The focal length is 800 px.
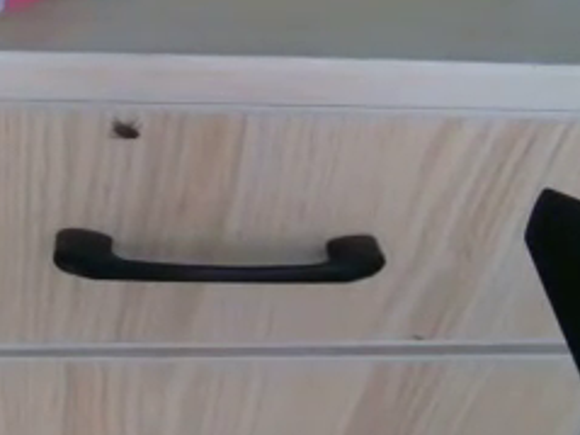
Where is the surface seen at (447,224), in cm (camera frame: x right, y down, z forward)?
(6.3, 0.4, 33.8)

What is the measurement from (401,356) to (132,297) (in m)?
0.136

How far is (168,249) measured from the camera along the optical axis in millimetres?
319

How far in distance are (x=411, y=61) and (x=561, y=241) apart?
166mm

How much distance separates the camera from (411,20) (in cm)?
30.7

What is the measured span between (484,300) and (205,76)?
0.583 ft

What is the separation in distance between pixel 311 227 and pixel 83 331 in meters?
0.111

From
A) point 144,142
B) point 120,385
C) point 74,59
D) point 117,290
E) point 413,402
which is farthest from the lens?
point 413,402

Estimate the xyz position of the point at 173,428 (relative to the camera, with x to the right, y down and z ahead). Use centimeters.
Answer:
(-5.9, 10.9, 40.1)

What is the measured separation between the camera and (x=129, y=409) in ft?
1.264

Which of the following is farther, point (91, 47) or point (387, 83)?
point (387, 83)

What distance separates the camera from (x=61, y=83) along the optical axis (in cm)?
25.9

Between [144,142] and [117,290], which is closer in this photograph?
[144,142]

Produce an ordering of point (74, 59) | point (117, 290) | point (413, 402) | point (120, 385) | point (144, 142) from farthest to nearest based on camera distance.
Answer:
1. point (413, 402)
2. point (120, 385)
3. point (117, 290)
4. point (144, 142)
5. point (74, 59)

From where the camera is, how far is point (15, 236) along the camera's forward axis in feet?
0.989

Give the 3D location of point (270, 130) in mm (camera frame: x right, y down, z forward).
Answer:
(-7, -31, 291)

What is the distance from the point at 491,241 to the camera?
349 millimetres

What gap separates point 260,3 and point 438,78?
6.9 cm

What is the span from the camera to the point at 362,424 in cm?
42.4

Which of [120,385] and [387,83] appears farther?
[120,385]

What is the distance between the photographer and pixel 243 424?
407 millimetres

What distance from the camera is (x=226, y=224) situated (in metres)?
0.316

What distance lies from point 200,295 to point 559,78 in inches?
6.32
